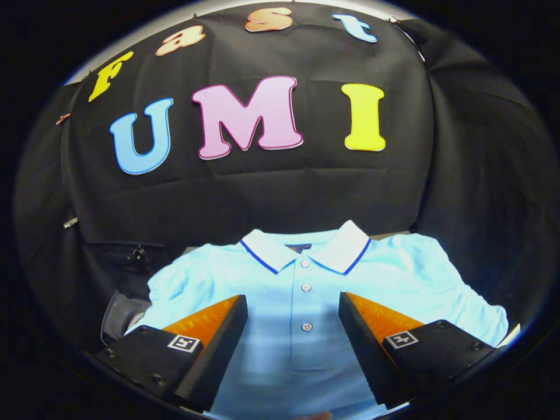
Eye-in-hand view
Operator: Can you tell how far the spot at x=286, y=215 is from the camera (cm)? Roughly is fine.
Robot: 93 centimeters.
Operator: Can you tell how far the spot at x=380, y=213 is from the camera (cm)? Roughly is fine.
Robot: 94 centimeters.
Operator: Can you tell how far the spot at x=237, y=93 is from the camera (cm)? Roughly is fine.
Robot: 62 centimeters.
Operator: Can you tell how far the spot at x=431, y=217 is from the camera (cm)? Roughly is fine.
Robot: 83 centimeters.
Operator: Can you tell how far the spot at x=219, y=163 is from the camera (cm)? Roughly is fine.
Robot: 78 centimeters.
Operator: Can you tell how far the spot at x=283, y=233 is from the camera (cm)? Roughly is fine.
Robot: 98 centimeters.
